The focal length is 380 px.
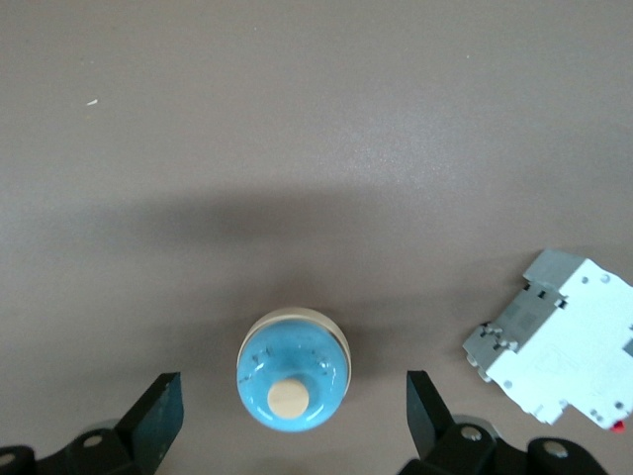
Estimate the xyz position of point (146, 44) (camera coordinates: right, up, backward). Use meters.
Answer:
(-0.092, 0.104, -0.202)

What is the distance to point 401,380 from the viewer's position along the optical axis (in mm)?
223

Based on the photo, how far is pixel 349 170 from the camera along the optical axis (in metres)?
0.208

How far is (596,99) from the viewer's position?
0.654 ft

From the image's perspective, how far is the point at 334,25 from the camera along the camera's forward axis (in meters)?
0.198

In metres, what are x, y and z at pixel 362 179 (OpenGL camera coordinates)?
(0.024, 0.032, -0.208)

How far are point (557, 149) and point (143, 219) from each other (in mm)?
229

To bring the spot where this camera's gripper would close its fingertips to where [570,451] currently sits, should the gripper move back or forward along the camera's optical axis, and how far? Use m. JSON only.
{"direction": "back", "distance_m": 0.071}

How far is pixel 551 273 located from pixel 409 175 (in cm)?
8.7

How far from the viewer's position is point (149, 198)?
21.3cm

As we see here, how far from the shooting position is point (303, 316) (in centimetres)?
20.9

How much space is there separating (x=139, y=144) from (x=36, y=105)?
0.199 feet

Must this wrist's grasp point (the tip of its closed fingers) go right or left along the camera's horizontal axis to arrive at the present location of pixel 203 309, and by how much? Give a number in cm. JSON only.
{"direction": "left", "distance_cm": 5.6}

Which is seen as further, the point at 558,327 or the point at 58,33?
the point at 58,33

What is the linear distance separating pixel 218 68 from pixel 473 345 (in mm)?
203

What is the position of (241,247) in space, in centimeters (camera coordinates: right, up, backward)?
(-4.3, -0.5, -21.5)

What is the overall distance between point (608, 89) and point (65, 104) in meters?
0.290

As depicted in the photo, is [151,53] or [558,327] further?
[151,53]

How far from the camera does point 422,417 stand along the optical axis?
4.86 inches

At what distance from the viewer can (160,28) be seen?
0.201m

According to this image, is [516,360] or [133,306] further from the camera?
[133,306]

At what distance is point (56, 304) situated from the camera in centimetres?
22.2

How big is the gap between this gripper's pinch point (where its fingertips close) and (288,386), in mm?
23

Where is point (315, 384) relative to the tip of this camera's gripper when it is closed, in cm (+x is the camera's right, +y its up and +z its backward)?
(0.9, -1.1, -2.2)

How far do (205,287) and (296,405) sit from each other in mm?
83
